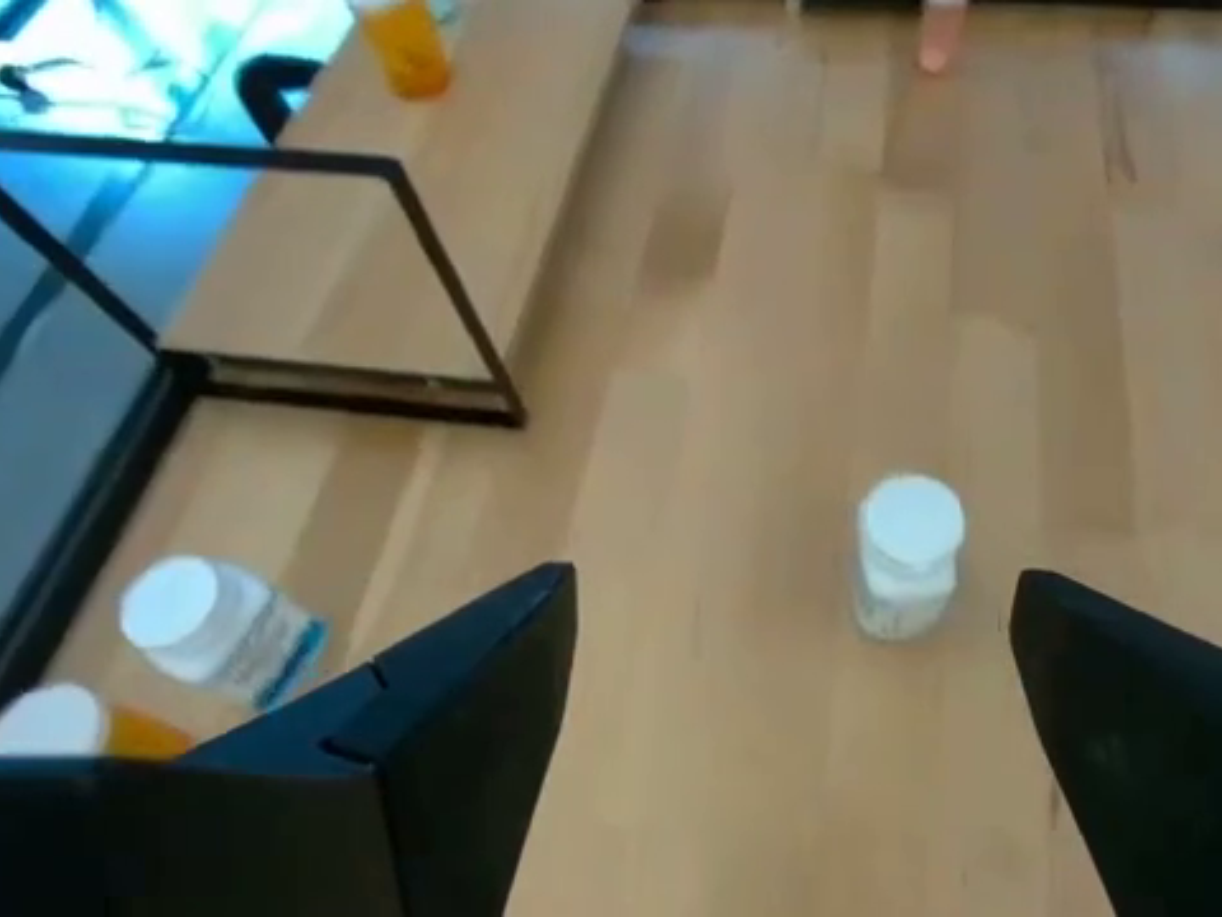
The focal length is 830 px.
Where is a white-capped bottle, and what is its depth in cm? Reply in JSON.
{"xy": [220, 632], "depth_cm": 33.2}
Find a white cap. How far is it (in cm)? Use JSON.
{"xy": [57, 722], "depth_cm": 32.1}
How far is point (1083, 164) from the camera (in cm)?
52.5
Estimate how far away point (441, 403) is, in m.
0.456
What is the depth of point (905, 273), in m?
0.490
